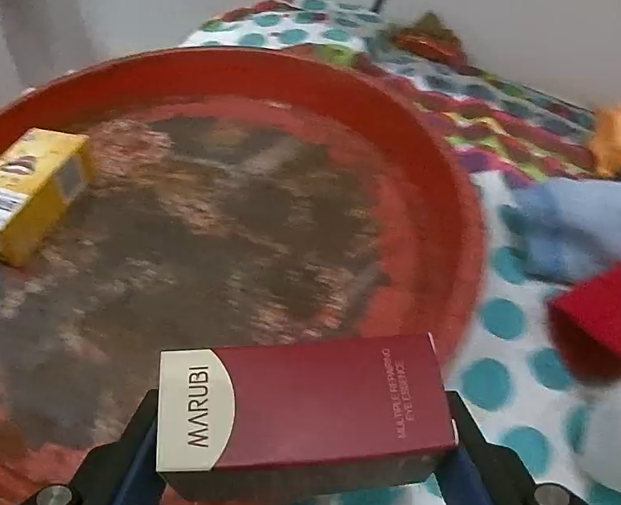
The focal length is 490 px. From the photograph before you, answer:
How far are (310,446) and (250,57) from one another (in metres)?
0.307

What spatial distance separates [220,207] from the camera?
0.890 ft

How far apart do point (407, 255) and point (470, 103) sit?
17.4cm

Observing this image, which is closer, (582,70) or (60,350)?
(60,350)

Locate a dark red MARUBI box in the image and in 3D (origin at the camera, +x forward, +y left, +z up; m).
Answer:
(305, 412), at (0.094, 0.001, -0.032)

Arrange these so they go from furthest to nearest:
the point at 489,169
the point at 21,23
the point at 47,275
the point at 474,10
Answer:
1. the point at 21,23
2. the point at 474,10
3. the point at 489,169
4. the point at 47,275

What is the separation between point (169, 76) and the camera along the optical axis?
0.343m

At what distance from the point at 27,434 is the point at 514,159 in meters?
0.319

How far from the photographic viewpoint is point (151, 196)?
27.8 cm

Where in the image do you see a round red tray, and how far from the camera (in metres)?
[449,195], 0.235 metres

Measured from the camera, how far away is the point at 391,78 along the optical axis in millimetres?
367

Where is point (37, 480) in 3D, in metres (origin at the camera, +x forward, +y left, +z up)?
(0.160, 0.109, -0.090)

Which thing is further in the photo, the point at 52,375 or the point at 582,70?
the point at 582,70

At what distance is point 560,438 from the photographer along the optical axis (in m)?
0.178

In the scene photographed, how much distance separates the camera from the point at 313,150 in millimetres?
308

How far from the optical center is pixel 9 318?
21.5 cm

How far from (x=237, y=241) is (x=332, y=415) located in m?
0.168

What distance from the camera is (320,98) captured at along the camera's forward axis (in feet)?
1.076

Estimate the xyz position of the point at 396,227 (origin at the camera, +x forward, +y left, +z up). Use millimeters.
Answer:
(260, -45, 14)

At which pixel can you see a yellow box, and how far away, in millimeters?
[21, 195], 235 millimeters
